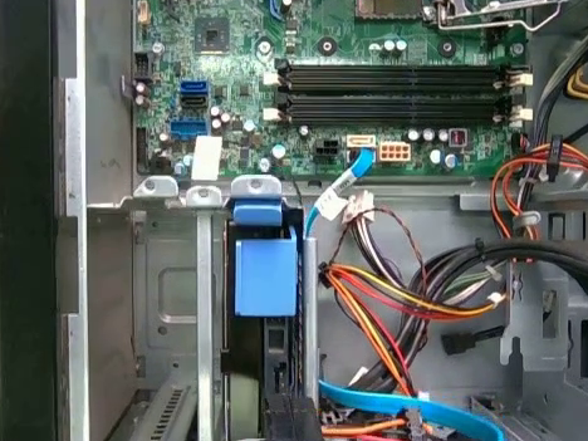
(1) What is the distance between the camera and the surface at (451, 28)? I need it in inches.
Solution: ~12.3 in
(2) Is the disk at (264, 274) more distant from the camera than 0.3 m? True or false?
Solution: false
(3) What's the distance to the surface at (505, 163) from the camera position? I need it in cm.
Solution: ~29.9 cm
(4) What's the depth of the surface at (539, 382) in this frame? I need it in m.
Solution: ~0.307 m
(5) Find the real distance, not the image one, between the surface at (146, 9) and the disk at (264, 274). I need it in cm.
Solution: ~21.1 cm
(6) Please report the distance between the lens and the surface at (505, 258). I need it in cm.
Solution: ~27.5 cm
